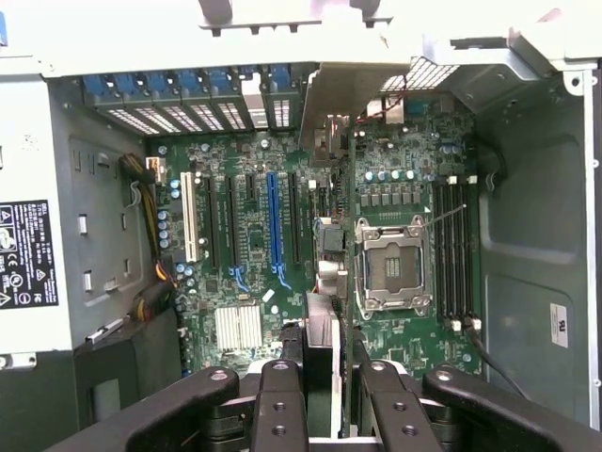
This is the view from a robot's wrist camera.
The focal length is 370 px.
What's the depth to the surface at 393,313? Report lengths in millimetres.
376
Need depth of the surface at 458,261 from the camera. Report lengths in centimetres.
37.4
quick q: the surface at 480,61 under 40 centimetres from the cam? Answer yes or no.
Yes.
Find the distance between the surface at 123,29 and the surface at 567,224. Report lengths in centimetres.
43.1
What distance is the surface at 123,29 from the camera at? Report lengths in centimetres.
37.2
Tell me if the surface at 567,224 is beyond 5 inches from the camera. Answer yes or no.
Yes.
